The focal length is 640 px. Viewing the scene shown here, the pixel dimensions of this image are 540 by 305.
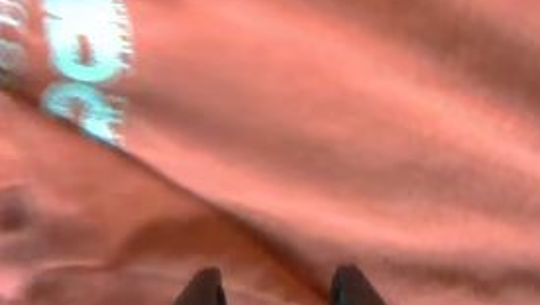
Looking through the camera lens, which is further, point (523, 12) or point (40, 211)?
point (40, 211)

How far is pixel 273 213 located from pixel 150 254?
0.04 meters

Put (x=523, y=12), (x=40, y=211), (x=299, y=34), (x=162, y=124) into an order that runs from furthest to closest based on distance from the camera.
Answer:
(x=40, y=211)
(x=162, y=124)
(x=299, y=34)
(x=523, y=12)

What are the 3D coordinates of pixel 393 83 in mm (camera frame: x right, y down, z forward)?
(28, -16, 144)

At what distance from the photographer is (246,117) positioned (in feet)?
0.53

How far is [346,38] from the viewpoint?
0.14 meters

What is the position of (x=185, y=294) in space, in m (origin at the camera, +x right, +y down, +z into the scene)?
(-0.011, 0.018, 0.087)

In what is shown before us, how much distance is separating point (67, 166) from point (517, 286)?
12.4cm

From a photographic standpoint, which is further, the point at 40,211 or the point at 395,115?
the point at 40,211

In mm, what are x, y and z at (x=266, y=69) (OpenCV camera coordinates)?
(-1, -20, 153)

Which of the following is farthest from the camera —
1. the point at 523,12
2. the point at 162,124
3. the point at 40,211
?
the point at 40,211

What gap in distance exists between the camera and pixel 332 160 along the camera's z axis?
0.16 metres

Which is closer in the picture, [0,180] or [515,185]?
[515,185]

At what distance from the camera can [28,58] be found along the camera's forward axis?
17.0 cm

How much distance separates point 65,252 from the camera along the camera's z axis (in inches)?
7.70

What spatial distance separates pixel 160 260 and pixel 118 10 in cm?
7.3

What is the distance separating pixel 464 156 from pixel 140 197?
0.298 feet

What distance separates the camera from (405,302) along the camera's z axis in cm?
16.9

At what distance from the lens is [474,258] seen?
157mm

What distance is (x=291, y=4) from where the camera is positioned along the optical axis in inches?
5.66

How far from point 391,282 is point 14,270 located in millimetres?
116

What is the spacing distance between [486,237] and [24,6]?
12.9cm

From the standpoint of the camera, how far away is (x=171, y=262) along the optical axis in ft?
0.61
